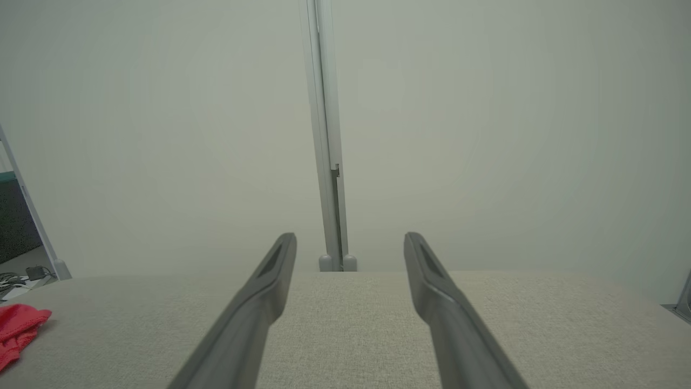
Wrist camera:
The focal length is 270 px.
Between point x=352, y=82 and point x=277, y=186, how far is it?
A. 0.558 metres
B. 0.319 metres
B
Which is nearer in depth, point x=103, y=348 or point x=439, y=193?
A. point x=103, y=348
B. point x=439, y=193
A
How far off is point x=561, y=375 from point x=72, y=248?
A. 1.253 metres
B. 2.310 metres
A
How far off is point x=277, y=186 from whoever took this picture?
A. 0.363 metres
B. 0.714 metres
C. 0.184 metres
D. 0.094 metres
B
how far away is point x=72, y=248 from the camera in this shot
A. 1.608 metres
B. 0.443 metres
C. 0.232 metres
D. 0.843 metres
D
Does point x=448, y=235 sit beyond the 0.4 metres mark from the camera?
A. Yes
B. No
A
At what distance from the camera does point x=561, y=375 appear?
A. 0.120 metres
B. 0.034 metres
C. 0.064 metres
D. 0.226 metres
D
Tell me how far into the scene point x=352, y=82 sits, measured from the camera.
A. 0.415 metres
B. 0.614 metres
C. 0.908 metres
B
